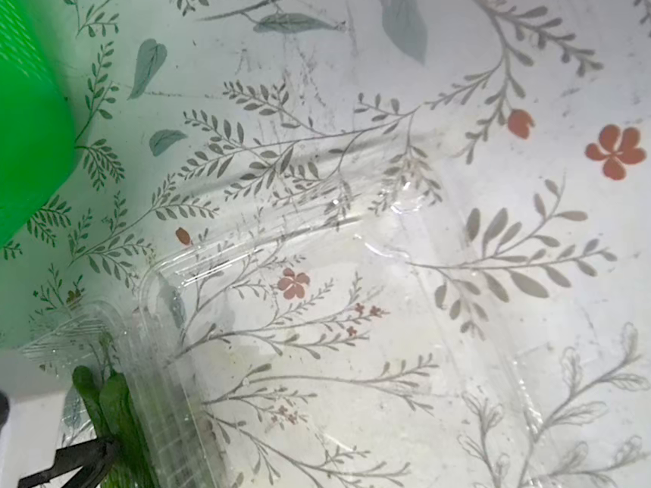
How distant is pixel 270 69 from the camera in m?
0.244

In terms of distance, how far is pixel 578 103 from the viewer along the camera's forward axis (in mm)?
209

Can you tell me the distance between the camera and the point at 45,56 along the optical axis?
0.285 meters

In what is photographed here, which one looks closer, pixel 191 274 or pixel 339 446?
pixel 339 446

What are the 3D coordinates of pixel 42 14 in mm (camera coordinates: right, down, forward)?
(-173, -131, 286)

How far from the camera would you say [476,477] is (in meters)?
0.219

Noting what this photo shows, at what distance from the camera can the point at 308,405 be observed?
23.9cm

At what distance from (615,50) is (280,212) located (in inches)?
5.38

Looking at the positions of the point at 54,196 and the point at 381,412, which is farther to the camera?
the point at 54,196

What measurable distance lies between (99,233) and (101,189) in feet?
0.078

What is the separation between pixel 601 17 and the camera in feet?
0.680

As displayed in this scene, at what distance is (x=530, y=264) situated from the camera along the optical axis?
0.214m

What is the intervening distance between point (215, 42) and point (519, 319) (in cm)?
18.0

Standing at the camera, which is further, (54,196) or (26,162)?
(54,196)

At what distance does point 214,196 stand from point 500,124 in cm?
12.9

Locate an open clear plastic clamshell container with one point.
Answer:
(426, 370)

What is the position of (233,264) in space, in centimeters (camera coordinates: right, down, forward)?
(-4.8, 0.9, 25.0)

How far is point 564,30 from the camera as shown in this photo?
210mm
